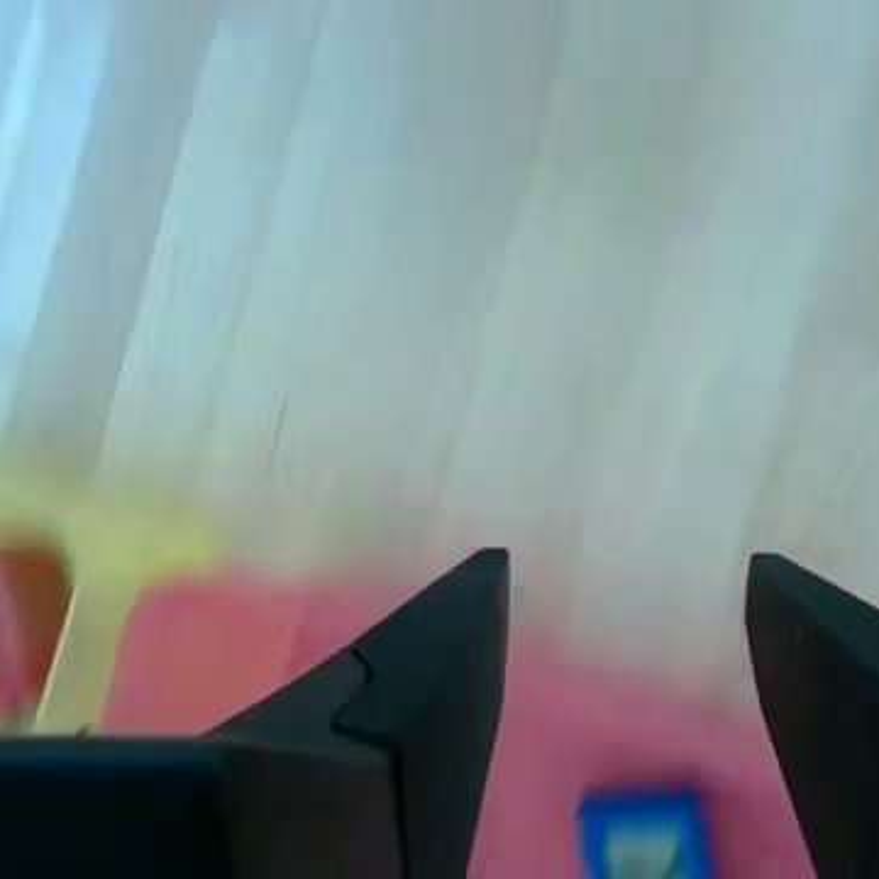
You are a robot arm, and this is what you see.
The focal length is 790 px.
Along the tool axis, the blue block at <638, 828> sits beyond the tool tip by 7 cm.
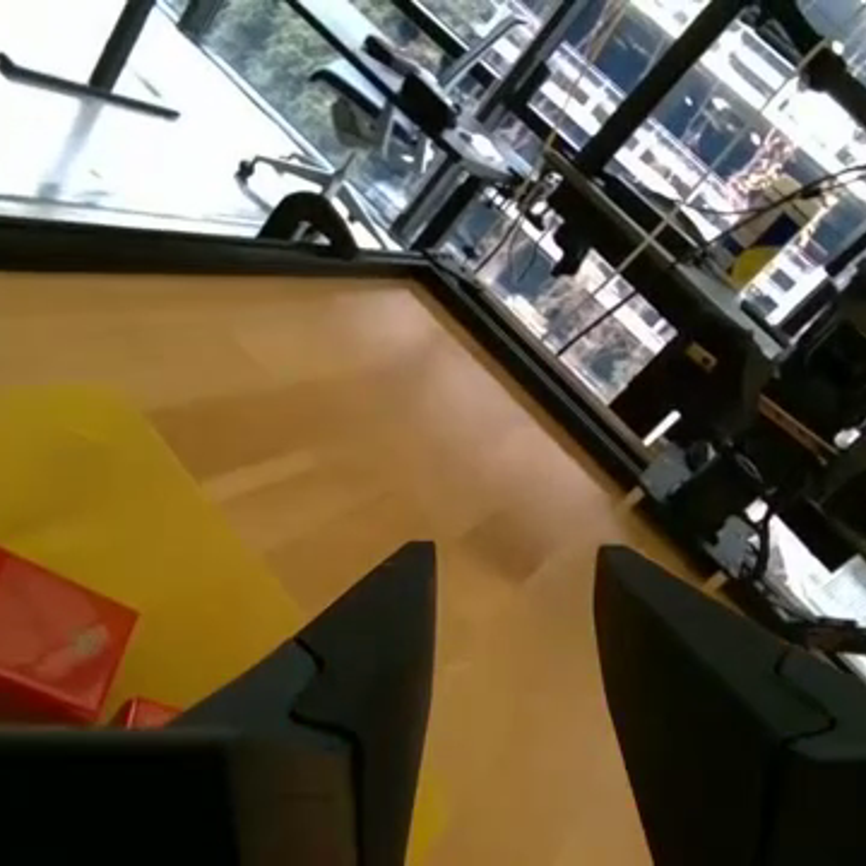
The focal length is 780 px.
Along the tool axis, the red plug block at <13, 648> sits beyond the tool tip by 9 cm.
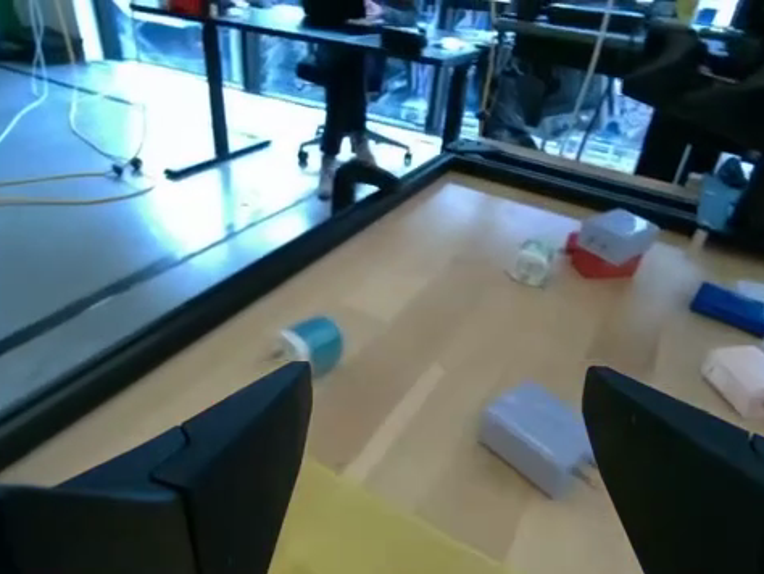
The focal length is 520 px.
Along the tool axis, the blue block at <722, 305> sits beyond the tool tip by 32 cm.
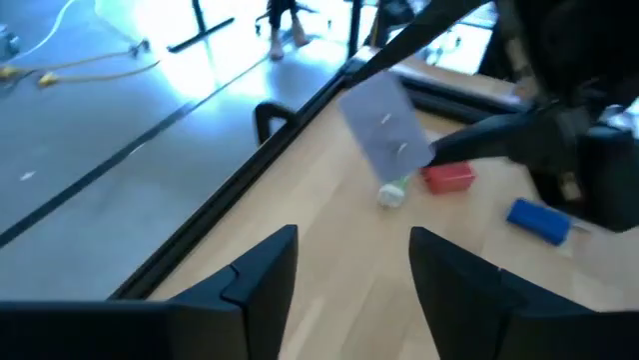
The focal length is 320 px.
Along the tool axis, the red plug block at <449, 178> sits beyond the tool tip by 29 cm.
